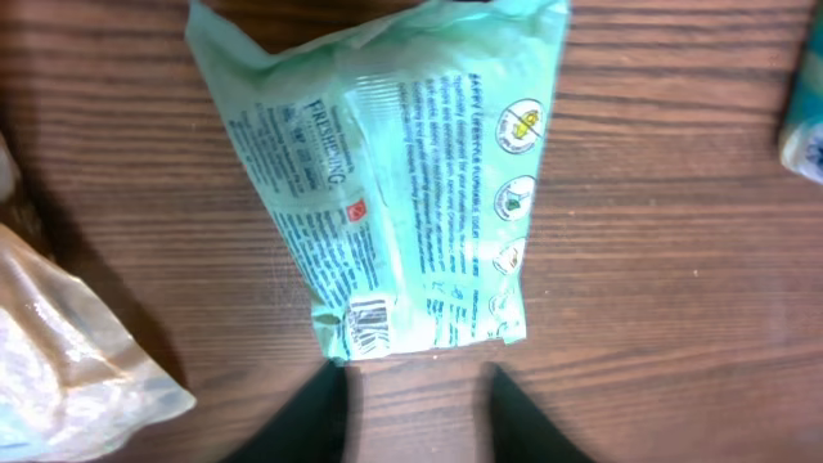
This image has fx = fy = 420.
The teal packet at (x=387, y=120): nearer than 10 cm to the end effector's fingertips?

Yep.

